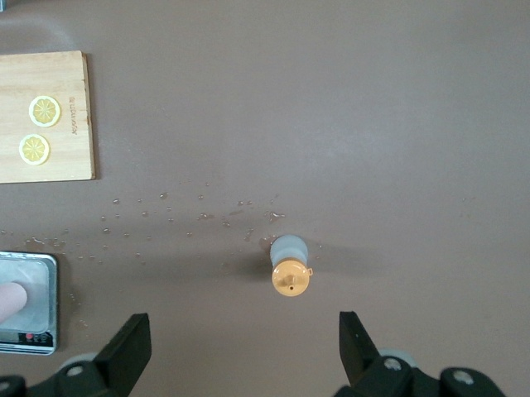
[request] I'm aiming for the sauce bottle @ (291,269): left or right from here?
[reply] Right
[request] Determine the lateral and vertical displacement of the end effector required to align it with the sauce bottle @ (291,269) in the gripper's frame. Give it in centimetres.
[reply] 4.7 cm to the right; 7.1 cm down
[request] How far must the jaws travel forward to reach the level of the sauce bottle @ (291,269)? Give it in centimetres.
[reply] 28.1 cm
